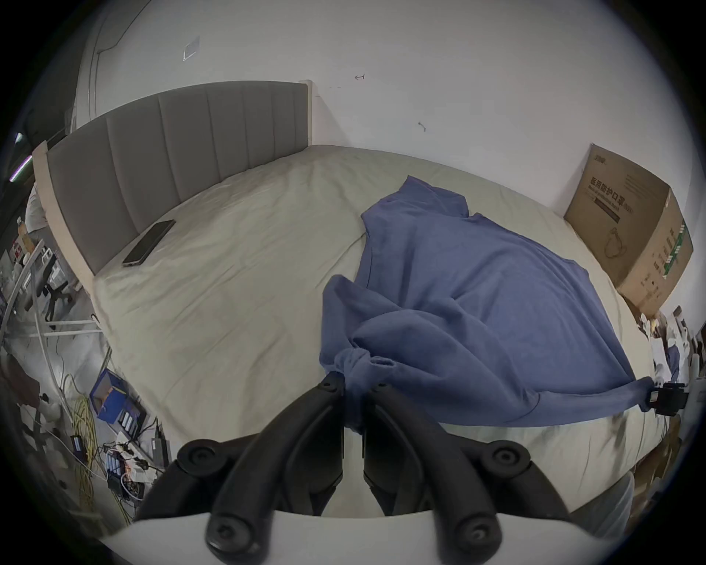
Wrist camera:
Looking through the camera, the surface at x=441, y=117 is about 0.72m away.
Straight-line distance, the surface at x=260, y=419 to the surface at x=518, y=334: 0.30m.
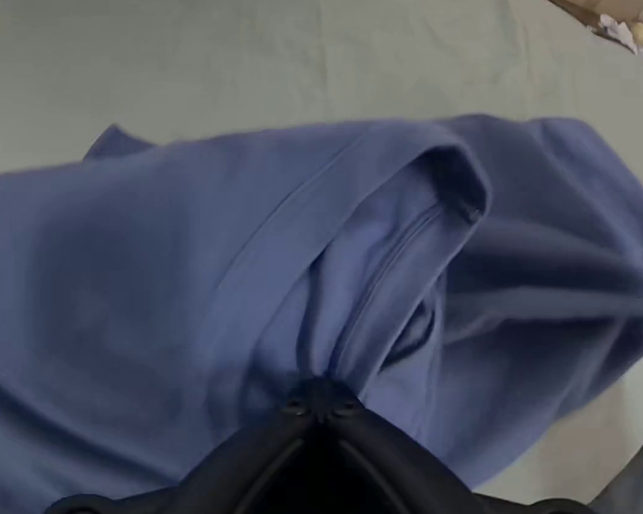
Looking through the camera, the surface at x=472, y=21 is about 0.29m away.
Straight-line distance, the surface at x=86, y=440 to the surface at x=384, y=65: 0.27m.
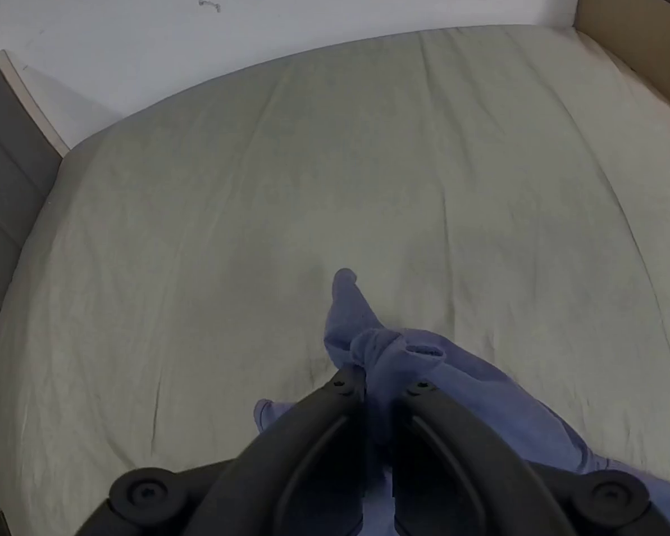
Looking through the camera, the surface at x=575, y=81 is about 0.39m away.
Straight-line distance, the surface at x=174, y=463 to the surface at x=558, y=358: 0.35m.
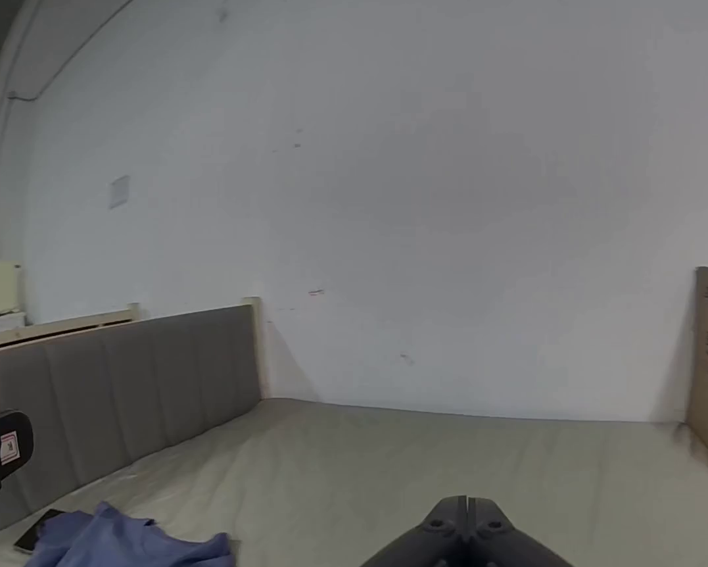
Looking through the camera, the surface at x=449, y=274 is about 1.13m away.
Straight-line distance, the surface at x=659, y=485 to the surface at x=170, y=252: 1.99m.
